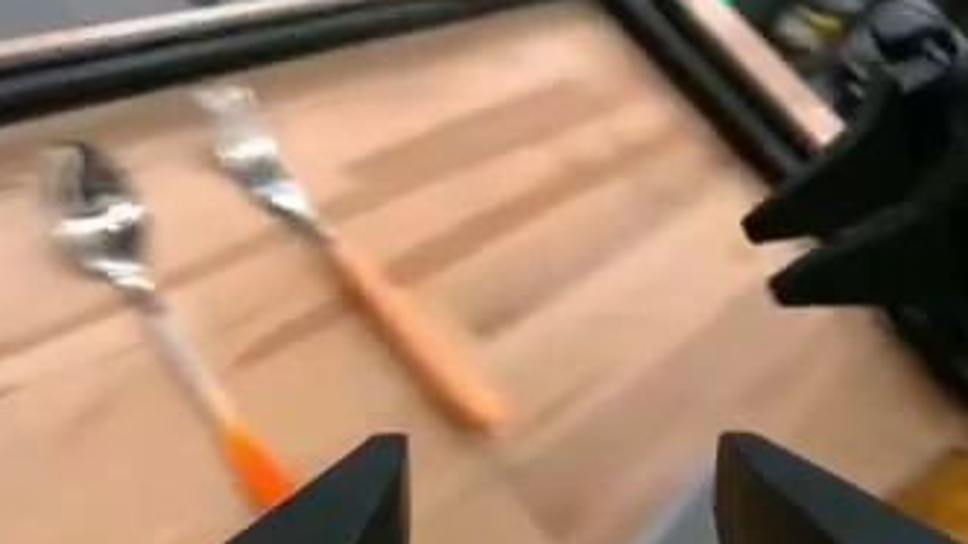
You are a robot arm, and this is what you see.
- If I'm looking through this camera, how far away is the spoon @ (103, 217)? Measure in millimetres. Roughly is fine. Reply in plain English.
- It's 370 mm away.
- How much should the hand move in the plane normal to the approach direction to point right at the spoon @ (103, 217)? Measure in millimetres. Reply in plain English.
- Move 162 mm to the left and 35 mm down.
